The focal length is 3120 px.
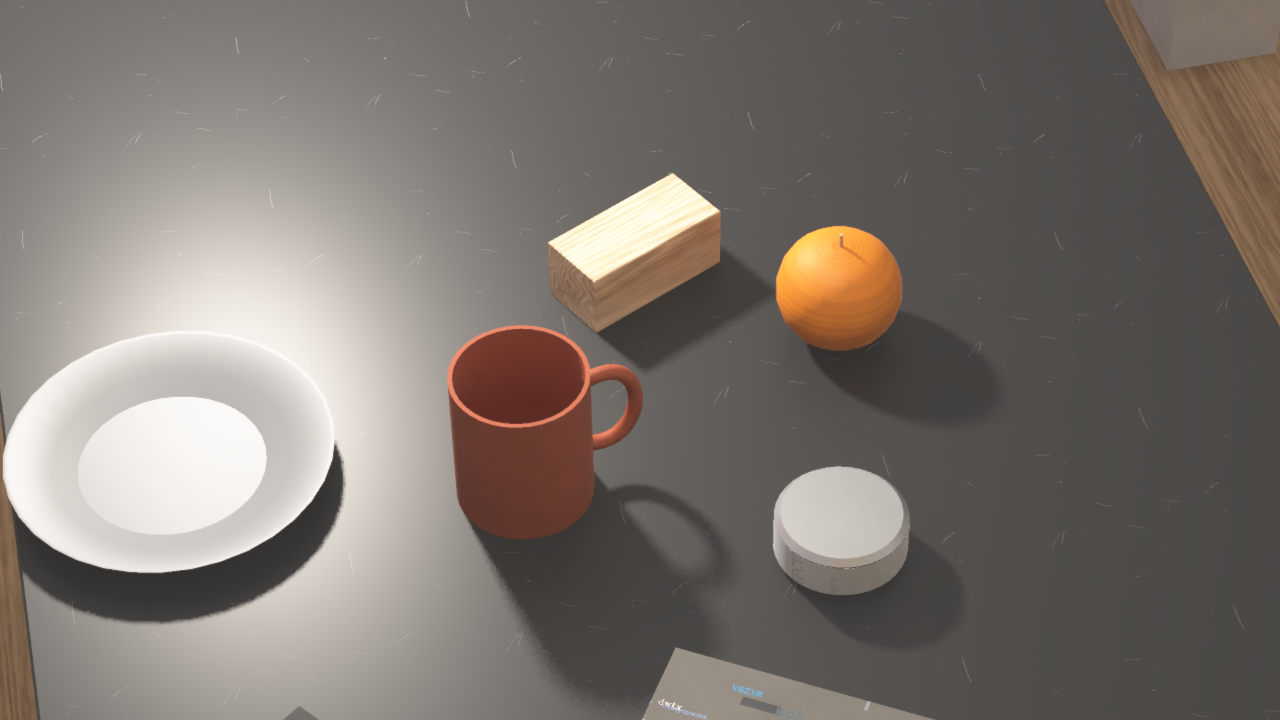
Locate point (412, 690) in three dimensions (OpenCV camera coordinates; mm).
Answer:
(-139, 201, 1904)

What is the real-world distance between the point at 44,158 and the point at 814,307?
590 millimetres

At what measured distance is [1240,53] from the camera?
3742mm

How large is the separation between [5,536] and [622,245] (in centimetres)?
133.0

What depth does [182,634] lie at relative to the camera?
6.357ft

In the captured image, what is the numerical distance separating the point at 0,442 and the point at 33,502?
137.4cm

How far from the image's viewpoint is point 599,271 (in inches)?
82.33

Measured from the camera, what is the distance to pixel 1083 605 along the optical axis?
194.3 cm

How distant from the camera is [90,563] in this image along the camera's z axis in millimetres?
1953

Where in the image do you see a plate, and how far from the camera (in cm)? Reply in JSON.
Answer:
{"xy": [168, 451], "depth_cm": 204.2}

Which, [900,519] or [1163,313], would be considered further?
[1163,313]

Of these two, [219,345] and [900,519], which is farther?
[219,345]

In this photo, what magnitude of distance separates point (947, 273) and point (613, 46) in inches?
13.39

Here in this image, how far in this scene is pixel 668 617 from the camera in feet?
6.369

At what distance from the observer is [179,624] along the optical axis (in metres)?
1.943

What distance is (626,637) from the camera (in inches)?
76.01

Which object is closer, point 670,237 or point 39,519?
point 39,519

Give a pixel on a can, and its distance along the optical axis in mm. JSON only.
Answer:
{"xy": [841, 531], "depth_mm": 1943}

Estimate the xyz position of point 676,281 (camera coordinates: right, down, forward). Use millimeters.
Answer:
(25, -54, 2145)
